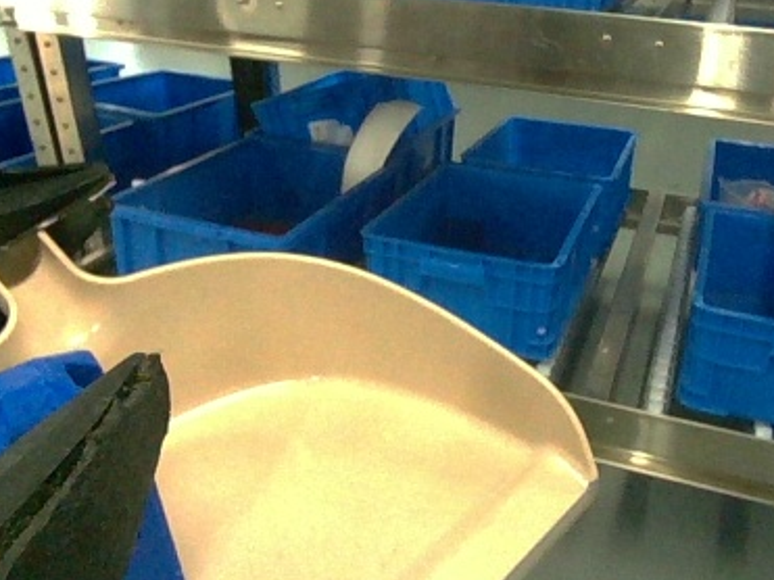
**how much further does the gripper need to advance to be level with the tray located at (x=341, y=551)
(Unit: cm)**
About 10.8 cm.

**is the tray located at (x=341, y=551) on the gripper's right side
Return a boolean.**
False

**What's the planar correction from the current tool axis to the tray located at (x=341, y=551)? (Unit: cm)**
Left 4.1 cm, down 17.4 cm.

